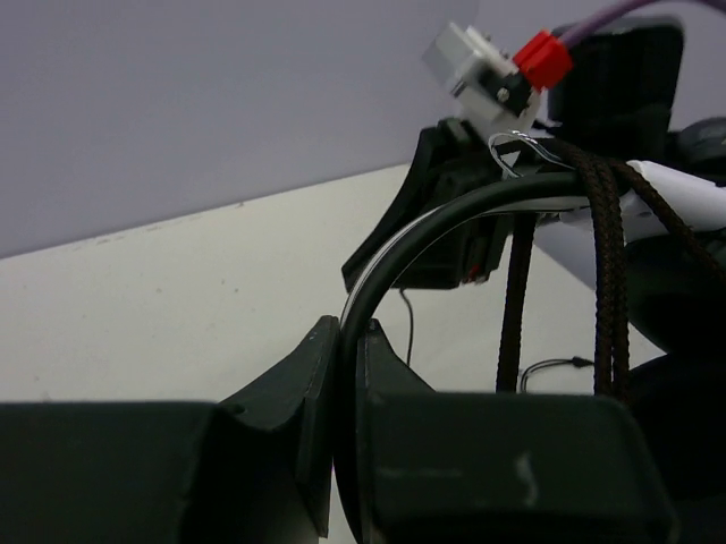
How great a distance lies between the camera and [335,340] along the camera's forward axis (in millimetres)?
124

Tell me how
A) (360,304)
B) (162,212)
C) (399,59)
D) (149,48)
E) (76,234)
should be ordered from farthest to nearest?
(399,59)
(162,212)
(76,234)
(149,48)
(360,304)

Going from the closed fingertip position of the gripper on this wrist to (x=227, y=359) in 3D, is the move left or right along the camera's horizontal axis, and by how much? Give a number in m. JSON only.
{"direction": "left", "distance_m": 0.172}

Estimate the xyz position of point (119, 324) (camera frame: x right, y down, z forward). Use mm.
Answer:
(-327, 62, 584)

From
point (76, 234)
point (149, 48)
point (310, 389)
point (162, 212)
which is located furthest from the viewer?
point (162, 212)

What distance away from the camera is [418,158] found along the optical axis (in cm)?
28.9

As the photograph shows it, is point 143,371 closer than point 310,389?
No

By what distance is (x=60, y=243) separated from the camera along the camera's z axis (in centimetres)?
68.1

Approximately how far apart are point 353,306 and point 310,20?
0.695 m

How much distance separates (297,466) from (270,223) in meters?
0.744

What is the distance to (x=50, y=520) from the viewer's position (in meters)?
0.030

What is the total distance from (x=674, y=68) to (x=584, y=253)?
61.0 cm

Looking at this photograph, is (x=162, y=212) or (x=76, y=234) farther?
(x=162, y=212)

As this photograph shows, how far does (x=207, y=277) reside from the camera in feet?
2.197

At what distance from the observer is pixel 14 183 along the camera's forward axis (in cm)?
59.5

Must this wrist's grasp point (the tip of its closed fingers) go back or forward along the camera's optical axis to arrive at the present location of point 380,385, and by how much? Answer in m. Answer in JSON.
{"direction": "back", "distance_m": 0.062}

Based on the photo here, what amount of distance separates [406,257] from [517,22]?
84.6 centimetres

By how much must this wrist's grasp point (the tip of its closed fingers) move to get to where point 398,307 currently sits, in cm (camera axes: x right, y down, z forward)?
(5.5, 2.9, 52.6)

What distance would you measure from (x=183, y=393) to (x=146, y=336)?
0.351 ft

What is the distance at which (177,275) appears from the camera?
2.176ft

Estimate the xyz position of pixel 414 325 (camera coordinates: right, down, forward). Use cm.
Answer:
(7.1, 7.0, 65.2)

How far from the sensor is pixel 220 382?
21.33 inches

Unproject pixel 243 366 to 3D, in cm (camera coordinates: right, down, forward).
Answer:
(-15.6, 11.3, 56.3)

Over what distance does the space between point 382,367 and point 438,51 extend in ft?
0.640

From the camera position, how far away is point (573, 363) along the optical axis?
2.101 ft

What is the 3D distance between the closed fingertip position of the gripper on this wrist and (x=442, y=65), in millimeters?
157

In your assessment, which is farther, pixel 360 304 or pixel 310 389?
pixel 360 304
